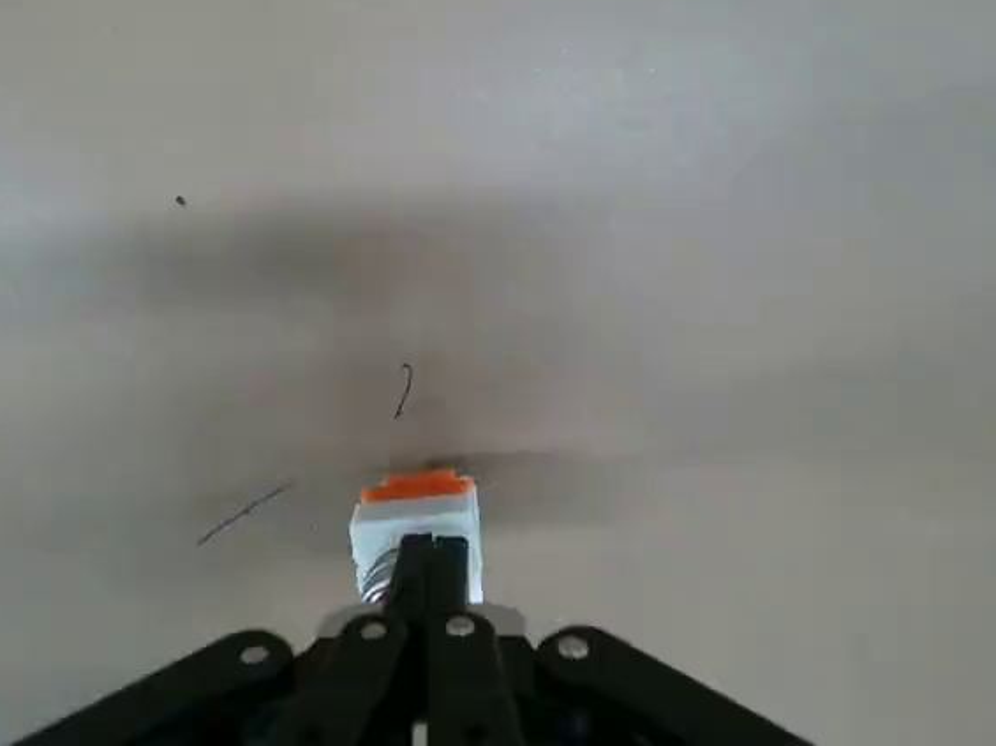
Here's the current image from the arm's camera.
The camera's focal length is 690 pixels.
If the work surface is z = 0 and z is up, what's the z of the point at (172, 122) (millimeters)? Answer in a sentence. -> The point at (172, 122) is 0 millimeters above the work surface.
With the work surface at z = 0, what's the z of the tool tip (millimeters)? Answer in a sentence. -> The tool tip's height over the work surface is 87 millimeters.
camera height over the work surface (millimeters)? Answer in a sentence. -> The camera is 227 millimeters above the work surface.
